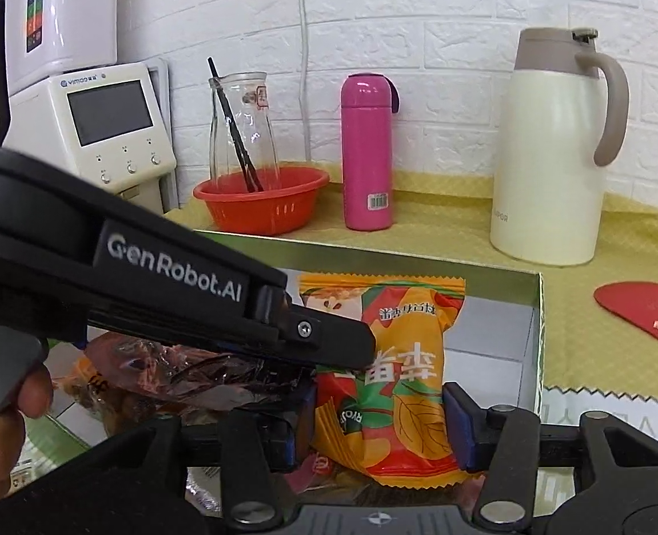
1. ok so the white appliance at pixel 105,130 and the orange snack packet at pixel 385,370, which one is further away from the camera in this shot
white appliance
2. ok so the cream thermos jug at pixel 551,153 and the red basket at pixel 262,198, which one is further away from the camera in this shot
red basket
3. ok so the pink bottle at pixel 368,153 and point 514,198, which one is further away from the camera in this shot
pink bottle at pixel 368,153
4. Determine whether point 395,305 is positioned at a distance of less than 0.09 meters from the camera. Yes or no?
No.
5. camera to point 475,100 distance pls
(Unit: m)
0.511
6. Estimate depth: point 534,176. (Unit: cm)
40.6
